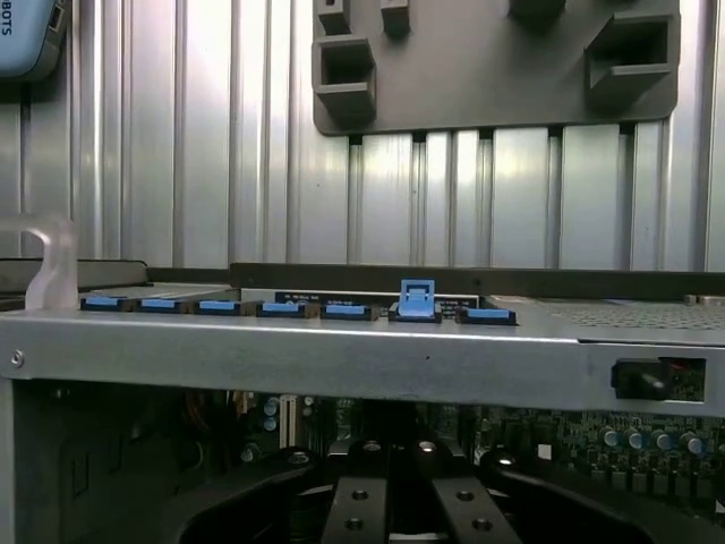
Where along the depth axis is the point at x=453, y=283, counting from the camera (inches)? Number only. 10.1
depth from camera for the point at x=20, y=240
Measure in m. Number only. 0.308
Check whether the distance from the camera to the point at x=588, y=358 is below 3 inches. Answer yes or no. No.
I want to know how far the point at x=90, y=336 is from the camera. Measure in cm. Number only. 12.0
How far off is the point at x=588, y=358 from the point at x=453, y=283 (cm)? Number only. 15.5
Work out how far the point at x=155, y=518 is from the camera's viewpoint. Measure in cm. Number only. 7.8
